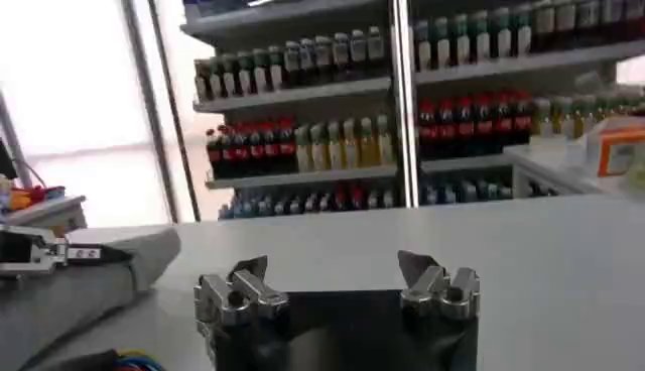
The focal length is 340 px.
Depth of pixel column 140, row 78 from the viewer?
2.14 m
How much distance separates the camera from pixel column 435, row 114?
1.37 m
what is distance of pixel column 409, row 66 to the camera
1.19 m
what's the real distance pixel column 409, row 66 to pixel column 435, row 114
0.27 m
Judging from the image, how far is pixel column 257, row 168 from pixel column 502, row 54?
1.12 m
